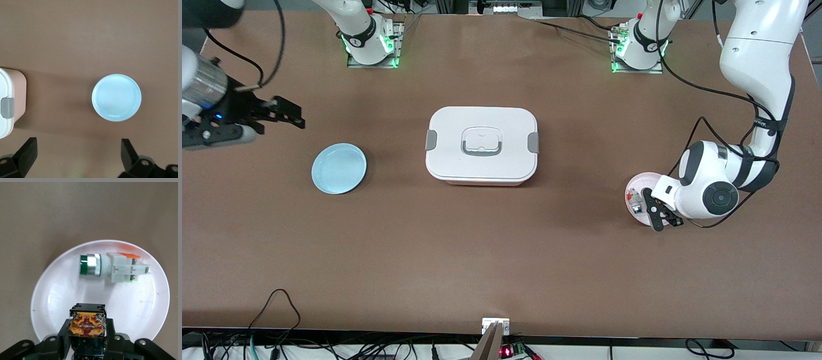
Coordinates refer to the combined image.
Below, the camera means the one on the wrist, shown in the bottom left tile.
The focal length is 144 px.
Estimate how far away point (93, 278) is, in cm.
19.1
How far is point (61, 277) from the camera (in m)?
0.180
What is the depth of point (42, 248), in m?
0.172
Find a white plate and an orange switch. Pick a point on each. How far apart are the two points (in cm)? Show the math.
White plate: pixel (52, 293), depth ~ 18.4 cm
Orange switch: pixel (88, 322), depth ~ 13.3 cm
Gap in the image plane ~ 5.3 cm
Depth gap = 18.4 - 13.3 = 5.1 cm
Total distance = sqrt(gap in the image plane**2 + depth gap**2) = sqrt(5.3**2 + 5.1**2) = 7.4 cm
